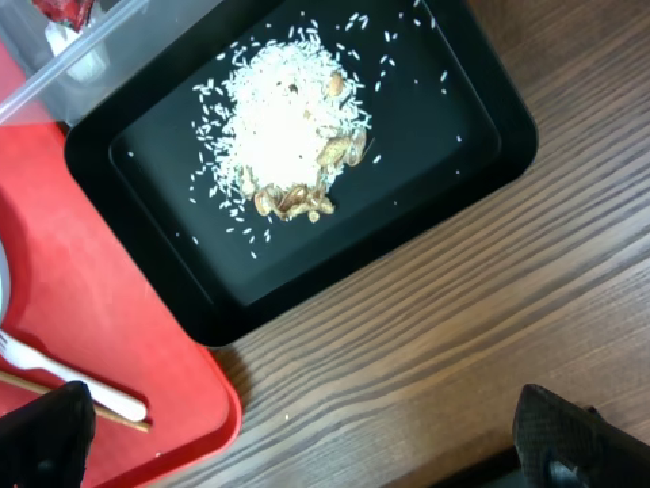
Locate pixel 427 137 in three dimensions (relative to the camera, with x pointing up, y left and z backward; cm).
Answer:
(7.3, -7.0, -30.5)

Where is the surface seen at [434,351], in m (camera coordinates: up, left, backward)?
(-0.084, -0.084, -0.347)

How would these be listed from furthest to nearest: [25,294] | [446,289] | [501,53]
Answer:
[25,294]
[446,289]
[501,53]

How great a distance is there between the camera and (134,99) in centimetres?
29.8

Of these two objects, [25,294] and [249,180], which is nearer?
[249,180]

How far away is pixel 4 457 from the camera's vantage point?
65mm

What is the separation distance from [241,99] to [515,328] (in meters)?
0.262

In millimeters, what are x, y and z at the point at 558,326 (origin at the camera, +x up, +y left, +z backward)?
(-61, -173, -333)

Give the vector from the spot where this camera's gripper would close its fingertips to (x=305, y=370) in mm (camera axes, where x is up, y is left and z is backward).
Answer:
(-70, 12, -267)

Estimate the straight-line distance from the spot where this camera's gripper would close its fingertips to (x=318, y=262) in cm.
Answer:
24.1

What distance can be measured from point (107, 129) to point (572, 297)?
1.179 ft

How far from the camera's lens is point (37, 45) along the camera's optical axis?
308mm

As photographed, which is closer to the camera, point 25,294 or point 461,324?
point 461,324

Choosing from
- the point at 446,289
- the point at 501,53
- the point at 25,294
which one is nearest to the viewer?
the point at 501,53

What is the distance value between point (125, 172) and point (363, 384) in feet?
0.828

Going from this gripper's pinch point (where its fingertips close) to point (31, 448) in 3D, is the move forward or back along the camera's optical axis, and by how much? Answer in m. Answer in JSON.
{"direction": "back", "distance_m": 0.023}

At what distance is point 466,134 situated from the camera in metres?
0.302

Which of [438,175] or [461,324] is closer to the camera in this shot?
[438,175]

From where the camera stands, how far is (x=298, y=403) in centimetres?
37.0

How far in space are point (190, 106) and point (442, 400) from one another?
0.299 metres

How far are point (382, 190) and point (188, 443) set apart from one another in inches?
11.12

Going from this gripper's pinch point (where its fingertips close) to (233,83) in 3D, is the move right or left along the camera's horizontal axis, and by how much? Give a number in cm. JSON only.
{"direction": "left", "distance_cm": 6.0}

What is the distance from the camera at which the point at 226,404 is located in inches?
14.73

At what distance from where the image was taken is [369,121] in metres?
0.304

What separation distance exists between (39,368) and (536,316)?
0.422 metres

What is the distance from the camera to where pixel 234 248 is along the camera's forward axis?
13.30 inches

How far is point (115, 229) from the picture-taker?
0.308 metres
